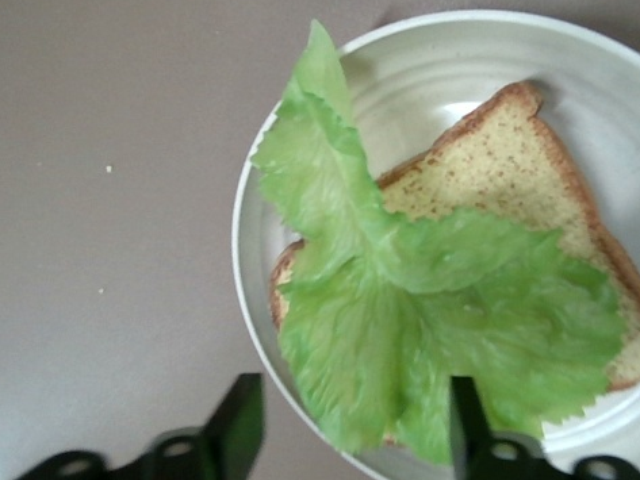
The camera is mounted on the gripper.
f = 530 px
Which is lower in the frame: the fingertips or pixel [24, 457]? pixel [24, 457]
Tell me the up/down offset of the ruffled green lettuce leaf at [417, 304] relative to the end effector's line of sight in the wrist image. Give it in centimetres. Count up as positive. 2.5
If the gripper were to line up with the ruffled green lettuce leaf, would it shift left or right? right
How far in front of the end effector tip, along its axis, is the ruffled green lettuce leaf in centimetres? 2.0
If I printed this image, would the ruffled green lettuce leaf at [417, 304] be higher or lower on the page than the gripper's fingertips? higher
